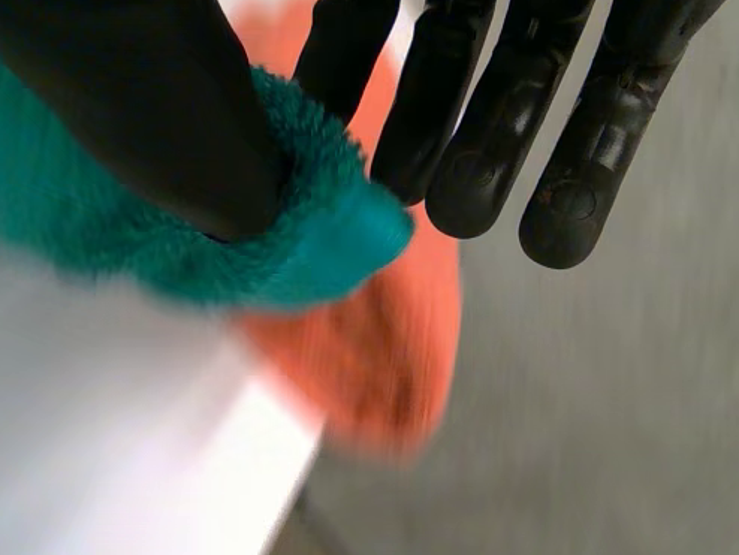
Input: Could you estimate how far the surface at (118, 495) is from the camera? [millimeters] A rough figure will do.
Output: 202 mm
Input: How far does the camera sit from the surface at (382, 419)? [millimeters] A rough figure will do.
Output: 282 mm
Input: Estimate depth: the surface at (711, 274). [millimeters] A rough figure will do.
Output: 671 mm
Input: What depth does the camera see the surface at (657, 114) at? [millimeters] A rough figure will do.
Output: 596 mm
Input: The surface at (247, 548) vs the surface at (54, 513): how much deeper into the scene is the first? [millimeters] A rough figure will do.
Output: 53 mm
Input: Depth of the surface at (727, 388) from the viewer? [millimeters] A rough figure will do.
Output: 744 mm
Input: how far between the surface at (247, 548) and the surface at (727, 388)
[millimeters] A rough figure will do.
Output: 714 mm
